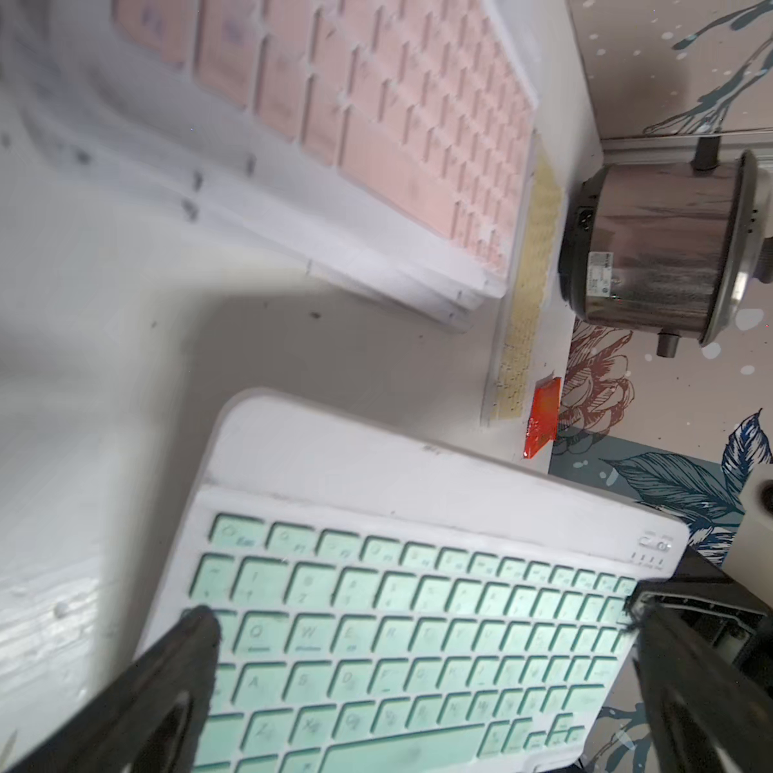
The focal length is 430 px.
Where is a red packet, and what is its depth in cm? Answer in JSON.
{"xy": [542, 422], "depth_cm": 54.6}
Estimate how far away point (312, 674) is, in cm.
14.9
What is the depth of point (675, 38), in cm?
48.3
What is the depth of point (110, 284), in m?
0.113
